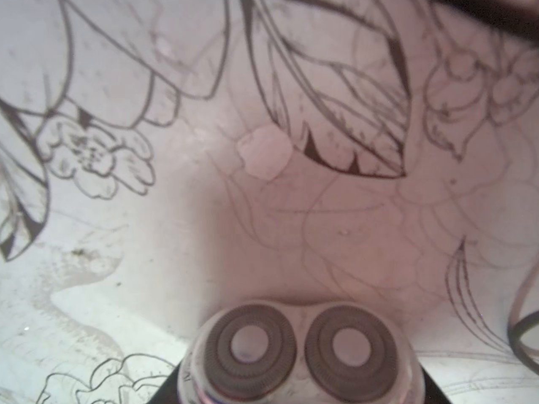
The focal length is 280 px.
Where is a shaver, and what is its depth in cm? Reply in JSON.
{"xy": [298, 379], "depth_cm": 5.9}
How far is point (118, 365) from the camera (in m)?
0.103
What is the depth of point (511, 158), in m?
0.062
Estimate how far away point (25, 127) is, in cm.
6.1
